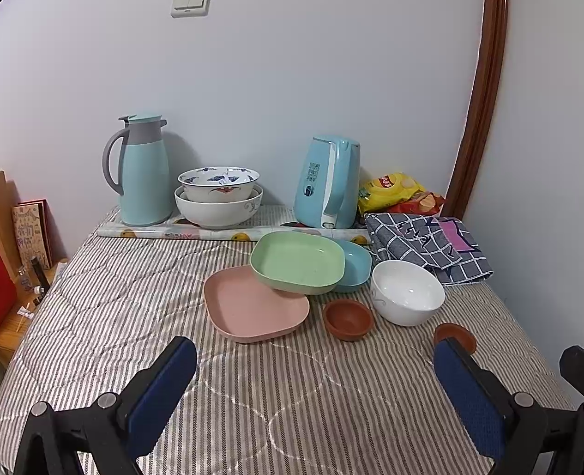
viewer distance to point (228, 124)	64.0 cm
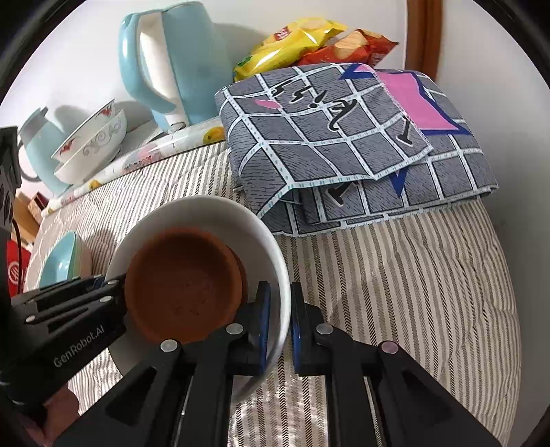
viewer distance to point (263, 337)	7.3 cm
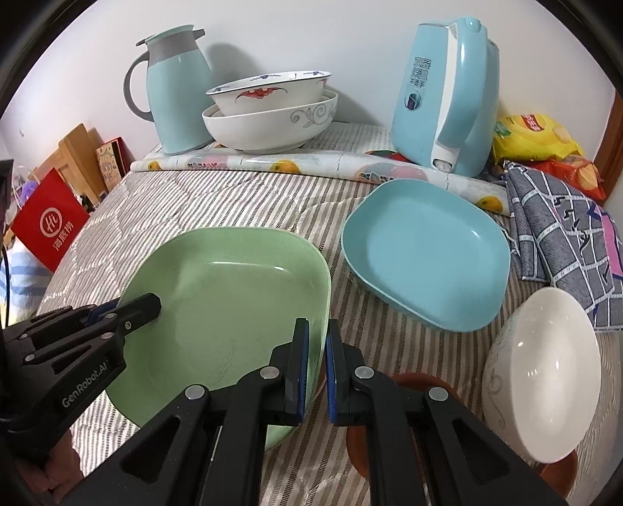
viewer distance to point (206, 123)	24.6 cm
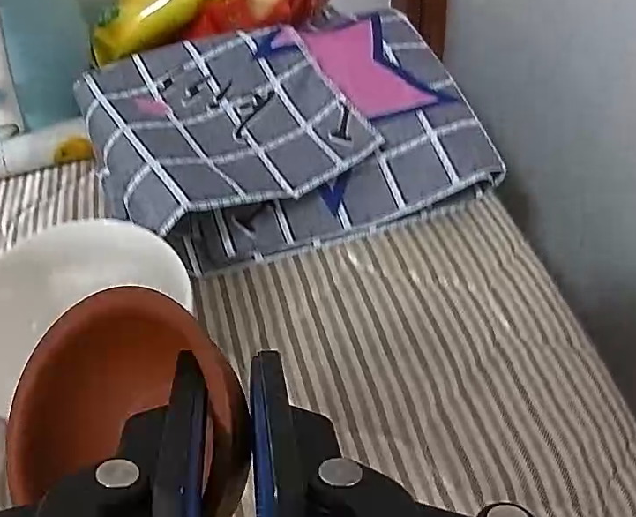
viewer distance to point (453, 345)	29.9 cm
